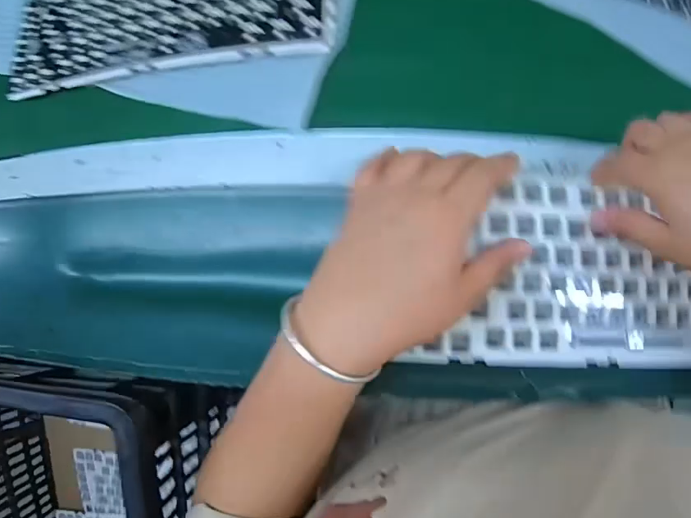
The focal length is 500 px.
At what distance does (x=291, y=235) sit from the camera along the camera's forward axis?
0.348 m

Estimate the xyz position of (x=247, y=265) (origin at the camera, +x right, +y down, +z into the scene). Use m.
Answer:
(-0.070, 0.004, 0.354)

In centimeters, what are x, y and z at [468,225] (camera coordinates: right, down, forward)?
(6.4, -1.8, 25.9)

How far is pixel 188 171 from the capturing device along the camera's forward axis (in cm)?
36.6

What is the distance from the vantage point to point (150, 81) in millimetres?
382

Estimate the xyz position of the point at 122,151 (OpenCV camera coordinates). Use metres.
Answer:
(-0.182, -0.091, 0.378)

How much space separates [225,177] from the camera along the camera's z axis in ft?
1.186

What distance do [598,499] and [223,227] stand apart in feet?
0.969

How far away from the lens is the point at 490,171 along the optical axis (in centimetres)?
27.8

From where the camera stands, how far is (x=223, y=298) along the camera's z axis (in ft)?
1.175

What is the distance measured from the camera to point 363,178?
0.294 m

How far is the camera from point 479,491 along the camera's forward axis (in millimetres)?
224

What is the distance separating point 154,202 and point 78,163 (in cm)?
9.2

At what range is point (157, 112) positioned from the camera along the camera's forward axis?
1.443 ft

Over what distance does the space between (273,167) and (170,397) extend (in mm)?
209
